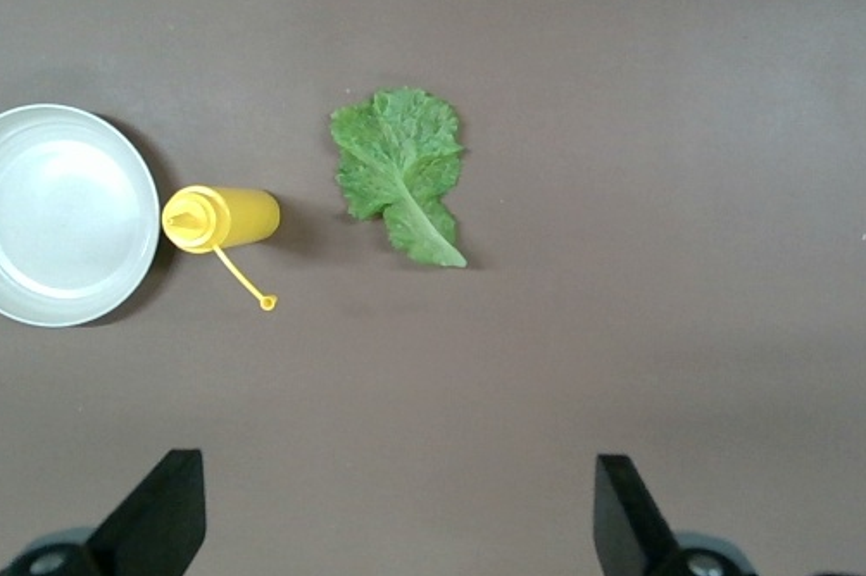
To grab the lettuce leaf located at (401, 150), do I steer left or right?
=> My answer: left.
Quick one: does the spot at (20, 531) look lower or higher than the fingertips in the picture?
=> In the picture, the spot at (20, 531) appears lower than the fingertips.
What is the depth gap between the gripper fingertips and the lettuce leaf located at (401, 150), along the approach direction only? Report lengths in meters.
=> 0.429 meters ahead.
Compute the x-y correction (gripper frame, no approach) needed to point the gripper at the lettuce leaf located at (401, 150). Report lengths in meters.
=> It's 0.027 meters left and 0.077 meters up in the gripper's frame.
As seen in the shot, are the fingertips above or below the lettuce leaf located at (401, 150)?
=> In the shot, the fingertips are below the lettuce leaf located at (401, 150).
